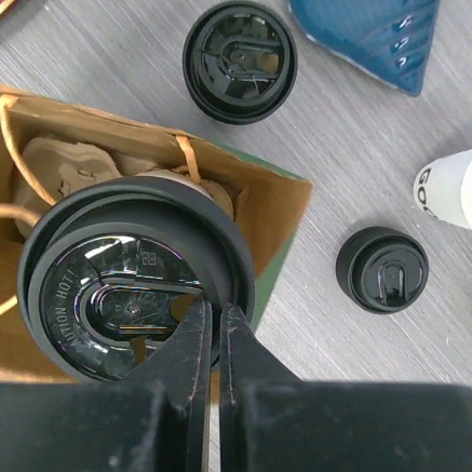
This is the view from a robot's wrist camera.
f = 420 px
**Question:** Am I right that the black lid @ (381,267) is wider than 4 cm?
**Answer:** Yep.

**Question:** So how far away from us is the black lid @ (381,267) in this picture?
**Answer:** 42.5 cm.

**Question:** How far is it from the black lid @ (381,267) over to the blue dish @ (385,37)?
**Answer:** 22.6 cm.

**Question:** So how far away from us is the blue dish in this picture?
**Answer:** 41.0 cm.

